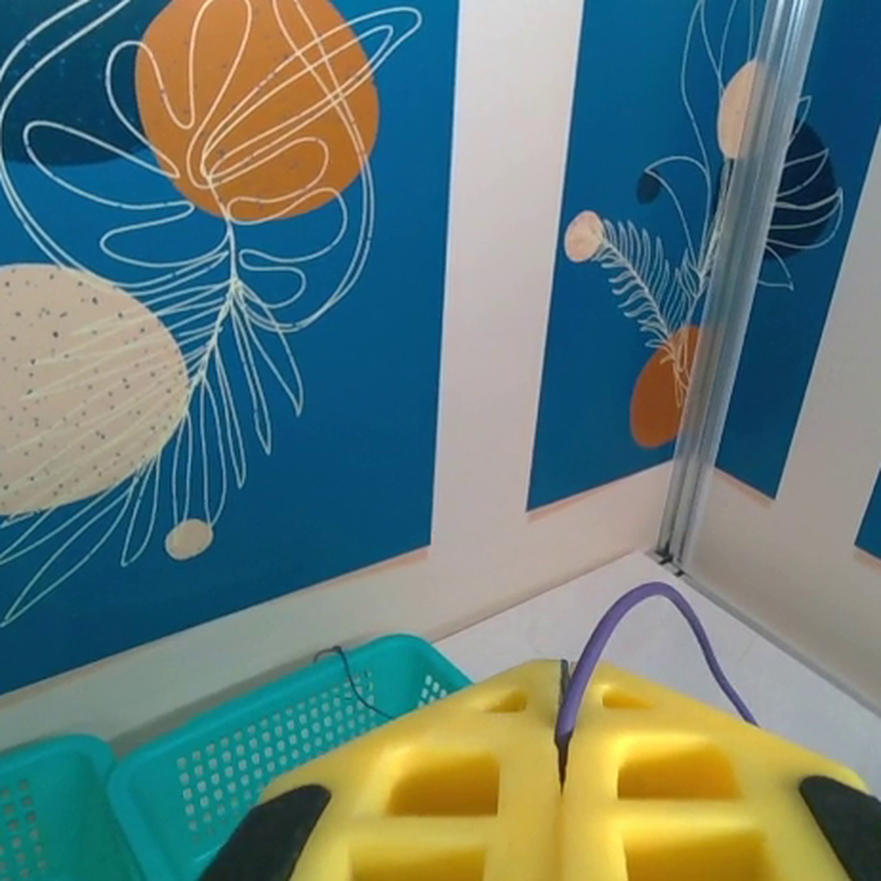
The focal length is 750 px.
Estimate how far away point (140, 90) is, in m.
0.450
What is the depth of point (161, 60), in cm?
45.0
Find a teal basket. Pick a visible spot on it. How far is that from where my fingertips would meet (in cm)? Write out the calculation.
Where the fingertips would meet: pixel (566, 701), depth ≈ 9.4 cm
Teal basket: pixel (185, 786), depth ≈ 55.2 cm
Ahead = object depth - fingertip depth = 55.2 - 9.4 = 45.8 cm
Right of the fingertips ≈ -27.5 cm
Down from the fingertips ≈ 23.6 cm
Total distance = sqrt(ahead^2 + right^2 + down^2) = sqrt(45.8^2 + (-27.5)^2 + 23.6^2) = 58.4 cm
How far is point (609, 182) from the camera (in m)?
0.729
